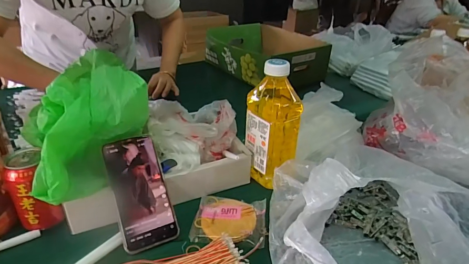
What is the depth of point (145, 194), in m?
0.45
